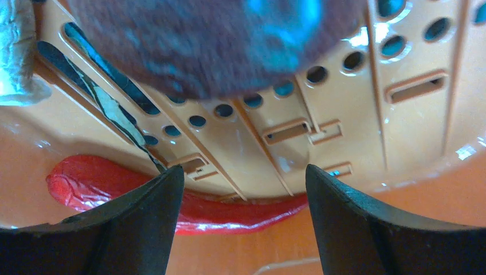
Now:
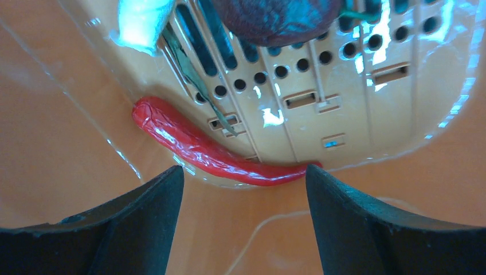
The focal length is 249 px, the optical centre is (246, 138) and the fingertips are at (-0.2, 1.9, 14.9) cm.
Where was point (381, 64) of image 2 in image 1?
[403, 75]
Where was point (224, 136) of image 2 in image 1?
[191, 179]
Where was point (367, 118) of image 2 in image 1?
[380, 143]
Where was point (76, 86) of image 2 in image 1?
out of view
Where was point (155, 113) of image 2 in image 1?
[76, 186]
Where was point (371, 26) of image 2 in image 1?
[387, 23]
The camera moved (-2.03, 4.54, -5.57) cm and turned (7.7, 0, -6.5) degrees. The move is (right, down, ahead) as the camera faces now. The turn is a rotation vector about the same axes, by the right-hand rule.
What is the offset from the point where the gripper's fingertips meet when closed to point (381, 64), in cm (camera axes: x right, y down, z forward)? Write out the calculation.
Same point in image 1: (403, 75)
Lens distortion: small
Corrected for the turn = (403, 75) rotated by (-7.7, 0, 6.5) degrees = (404, 127)
Disparity in y = 127 - 64 = 63 px
Pixels from centre = 127 - 138 = -11 px
Depth = (focal length * move down - pixels from centre * move ahead) / disparity = (249 * 4.54 - (-11) * (-5.57)) / 63 = (1130.46 - 61.27) / 63 = 1069.19 / 63 = 17.0 cm
Right of the camera = (x - centre x) * depth / focal length = (381 - 246) * 17.0 / 249 = 9.2 cm
Down from the camera = (y - centre y) * depth / focal length = (64 - 138) * 17.0 / 249 = -5.1 cm
From the fingertips = (right, down, depth) - fingertips = (9.2, -5.1, 17.0) - (-0.2, 1.9, 14.9) = (9.4, -7.0, 2.1) cm
Between the fingers? no
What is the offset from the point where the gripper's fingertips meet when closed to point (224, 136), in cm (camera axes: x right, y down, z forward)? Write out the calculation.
Same point in image 1: (191, 179)
Lens distortion: small
Corrected for the turn = (191, 179) rotated by (-7.7, 0, 6.5) degrees = (183, 207)
Disparity in y = 207 - 136 = 71 px
Pixels from centre = 207 - 138 = 69 px
Depth = (focal length * move down - pixels from centre * move ahead) / disparity = (249 * 4.54 - 69 * (-5.57)) / 71 = (1130.46 - (-384.33)) / 71 = 1514.79 / 71 = 21.3 cm
Right of the camera = (x - centre x) * depth / focal length = (224 - 246) * 21.3 / 249 = -1.9 cm
Down from the camera = (y - centre y) * depth / focal length = (136 - 138) * 21.3 / 249 = -0.2 cm
From the fingertips = (right, down, depth) - fingertips = (-1.9, -0.2, 21.3) - (-0.2, 1.9, 14.9) = (-1.7, -2.1, 6.4) cm
Between the fingers? no
